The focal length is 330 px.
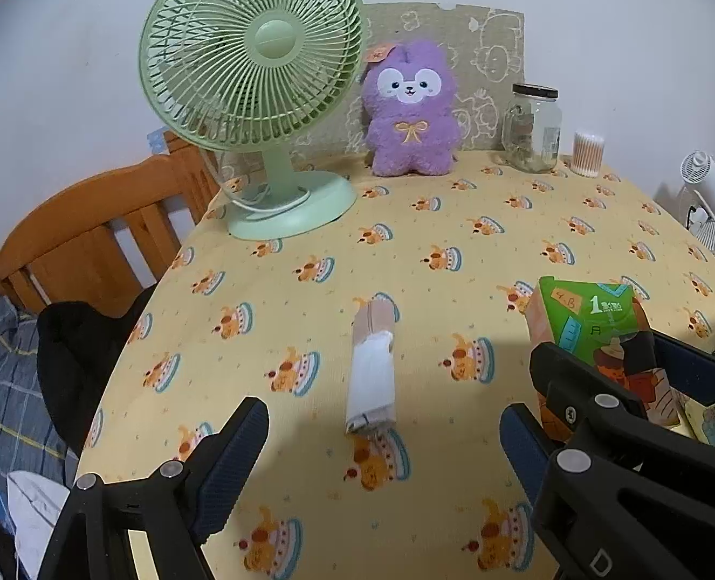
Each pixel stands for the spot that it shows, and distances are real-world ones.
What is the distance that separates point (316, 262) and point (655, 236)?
1.345ft

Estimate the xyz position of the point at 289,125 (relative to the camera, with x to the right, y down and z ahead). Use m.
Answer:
(-0.066, -0.157, 0.285)

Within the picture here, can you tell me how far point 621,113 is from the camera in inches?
17.93

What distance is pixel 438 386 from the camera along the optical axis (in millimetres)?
192

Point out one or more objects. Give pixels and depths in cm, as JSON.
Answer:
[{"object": "rolled cloth", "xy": [372, 369], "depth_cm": 18.2}, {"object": "tablecloth", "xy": [540, 216], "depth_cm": 33.8}]

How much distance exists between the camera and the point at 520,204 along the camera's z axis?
363 mm

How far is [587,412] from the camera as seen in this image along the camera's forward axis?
0.208 ft

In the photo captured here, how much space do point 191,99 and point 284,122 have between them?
9.3cm

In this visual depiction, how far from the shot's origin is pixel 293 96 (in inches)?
10.07

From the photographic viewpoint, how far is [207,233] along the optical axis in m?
0.410

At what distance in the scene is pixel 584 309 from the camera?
11.1 cm

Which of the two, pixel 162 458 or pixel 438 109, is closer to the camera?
pixel 162 458

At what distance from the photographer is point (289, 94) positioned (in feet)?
0.832

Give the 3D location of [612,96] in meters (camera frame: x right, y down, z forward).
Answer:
(0.501, -0.410, 0.437)

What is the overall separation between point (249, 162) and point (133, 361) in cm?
41.6

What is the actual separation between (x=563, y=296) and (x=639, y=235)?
314 millimetres

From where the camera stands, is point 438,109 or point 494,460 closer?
point 494,460

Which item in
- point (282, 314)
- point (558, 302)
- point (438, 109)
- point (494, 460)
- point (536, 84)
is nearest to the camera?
point (558, 302)
